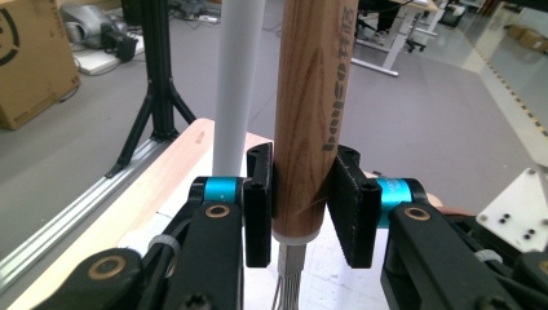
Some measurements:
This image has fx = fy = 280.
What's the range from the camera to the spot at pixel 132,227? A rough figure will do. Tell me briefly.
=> Maybe 0.4 m.
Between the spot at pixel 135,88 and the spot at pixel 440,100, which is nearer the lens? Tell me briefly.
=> The spot at pixel 135,88.
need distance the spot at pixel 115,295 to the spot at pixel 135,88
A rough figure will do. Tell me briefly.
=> ~2.0 m
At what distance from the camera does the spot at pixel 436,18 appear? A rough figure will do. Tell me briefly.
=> Roughly 4.2 m.
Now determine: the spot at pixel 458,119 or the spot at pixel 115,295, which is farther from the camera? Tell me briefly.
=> Probably the spot at pixel 458,119.
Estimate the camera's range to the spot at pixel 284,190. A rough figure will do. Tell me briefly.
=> Looks like 0.1 m.
